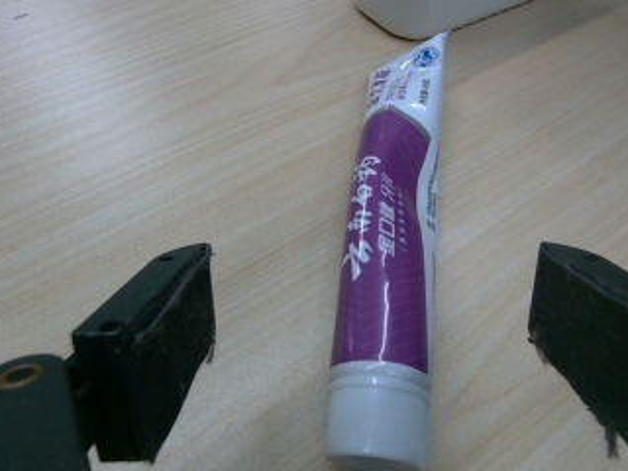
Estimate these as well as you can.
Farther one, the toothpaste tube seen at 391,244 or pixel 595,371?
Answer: the toothpaste tube seen at 391,244
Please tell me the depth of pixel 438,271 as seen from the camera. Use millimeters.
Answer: ~160 millimeters
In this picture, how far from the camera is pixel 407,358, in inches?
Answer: ~4.6 inches
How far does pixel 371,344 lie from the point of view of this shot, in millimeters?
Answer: ~118 millimeters
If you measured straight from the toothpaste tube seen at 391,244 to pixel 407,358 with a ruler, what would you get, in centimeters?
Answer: ~3.7 centimeters
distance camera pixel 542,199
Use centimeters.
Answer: ~18.0 centimeters
